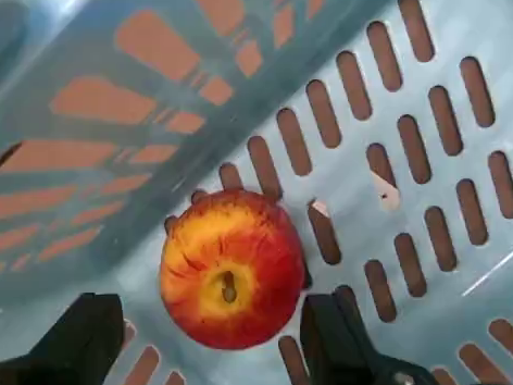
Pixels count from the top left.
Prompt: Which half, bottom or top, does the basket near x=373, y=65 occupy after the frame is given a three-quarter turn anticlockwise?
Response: Bottom.

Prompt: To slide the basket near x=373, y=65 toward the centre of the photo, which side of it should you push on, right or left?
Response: Right.

